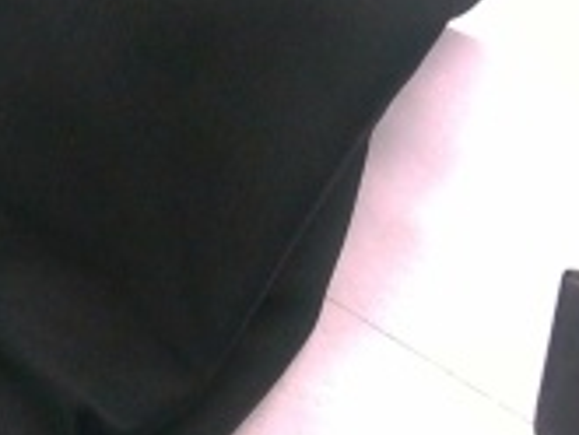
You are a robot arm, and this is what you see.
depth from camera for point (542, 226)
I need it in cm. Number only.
19.7
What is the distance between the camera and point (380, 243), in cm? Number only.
18.8
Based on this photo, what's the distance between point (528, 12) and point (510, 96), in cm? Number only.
3.3
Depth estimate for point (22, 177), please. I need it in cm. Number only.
12.8
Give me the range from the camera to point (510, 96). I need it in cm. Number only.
21.7
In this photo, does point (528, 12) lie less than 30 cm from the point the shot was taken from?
Yes
